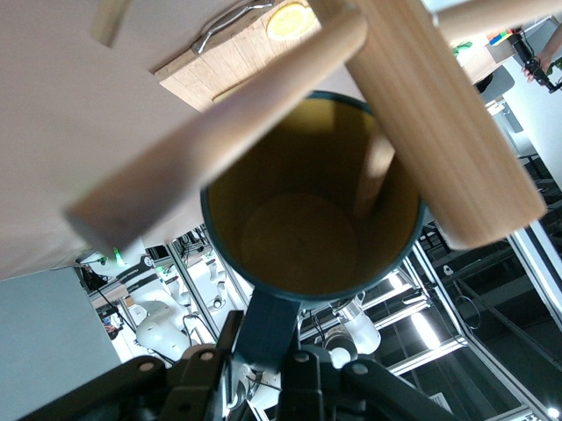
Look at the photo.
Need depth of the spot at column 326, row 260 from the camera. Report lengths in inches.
6.9 in
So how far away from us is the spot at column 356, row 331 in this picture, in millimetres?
1076 mm
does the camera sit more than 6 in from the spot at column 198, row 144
nope
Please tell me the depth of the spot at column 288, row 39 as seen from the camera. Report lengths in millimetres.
506 mm
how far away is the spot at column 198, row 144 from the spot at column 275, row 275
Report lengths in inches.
4.1 in
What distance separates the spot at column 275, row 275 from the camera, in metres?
0.171 m
